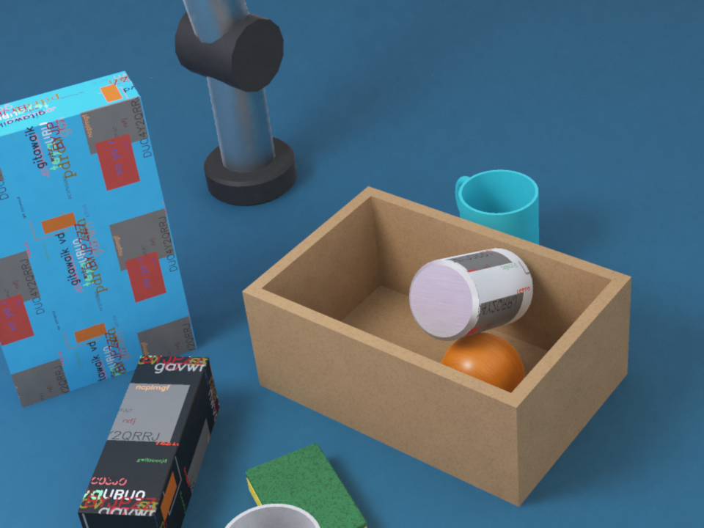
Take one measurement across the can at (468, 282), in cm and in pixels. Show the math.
True size ≈ 7.2 cm
Edge pixels: (463, 254), (479, 332)
Apparent size = √((479 − 463)² + (332 − 254)²) = 80 px
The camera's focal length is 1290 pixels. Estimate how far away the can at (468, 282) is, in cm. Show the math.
Depth = focal length × true size / apparent size = 1290 × 7.2 / 80 = 116.1 cm
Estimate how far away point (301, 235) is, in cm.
148.5
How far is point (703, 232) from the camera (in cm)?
141.8
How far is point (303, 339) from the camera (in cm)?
119.8
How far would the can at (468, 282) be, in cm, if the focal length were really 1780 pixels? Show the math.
Depth = focal length × true size / apparent size = 1780 × 7.2 / 80 = 160.2 cm
